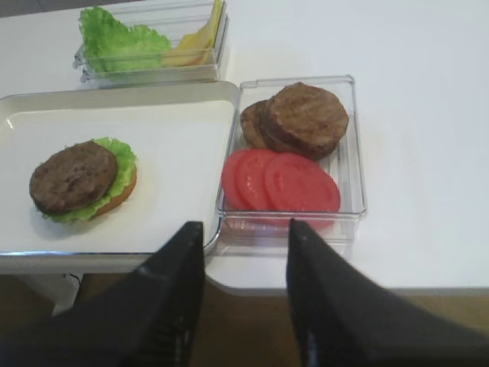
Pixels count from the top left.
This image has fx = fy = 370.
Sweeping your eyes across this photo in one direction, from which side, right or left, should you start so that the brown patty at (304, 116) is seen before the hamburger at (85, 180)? right
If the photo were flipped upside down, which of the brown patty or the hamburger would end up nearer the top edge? the hamburger
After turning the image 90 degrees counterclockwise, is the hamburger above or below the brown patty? below
